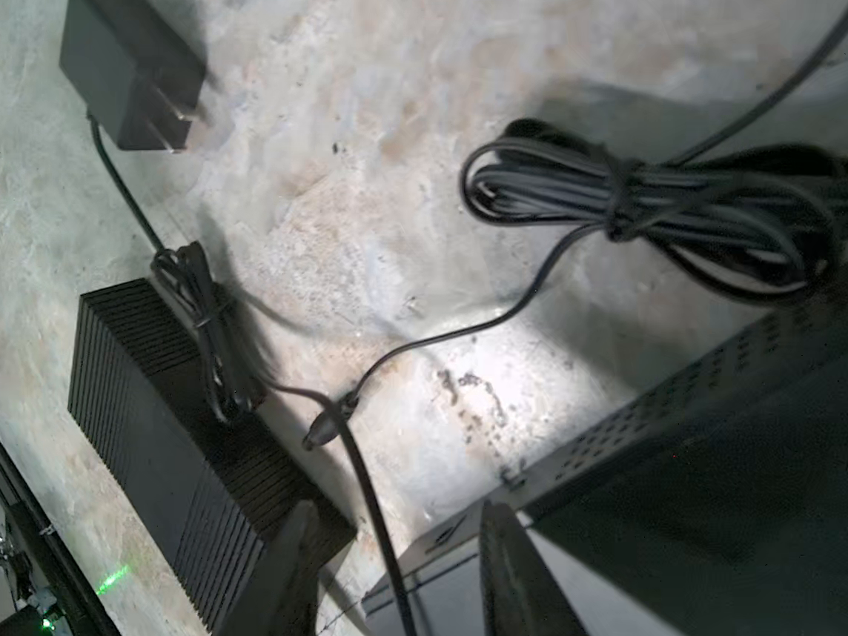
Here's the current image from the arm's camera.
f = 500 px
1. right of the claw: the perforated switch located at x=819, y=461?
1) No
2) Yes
2)
